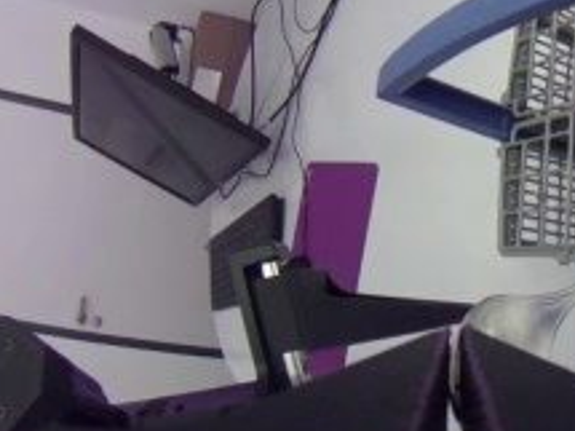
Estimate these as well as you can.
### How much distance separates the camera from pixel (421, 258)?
60.7 centimetres

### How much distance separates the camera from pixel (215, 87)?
233.6 centimetres

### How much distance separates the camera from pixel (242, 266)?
24.2 centimetres

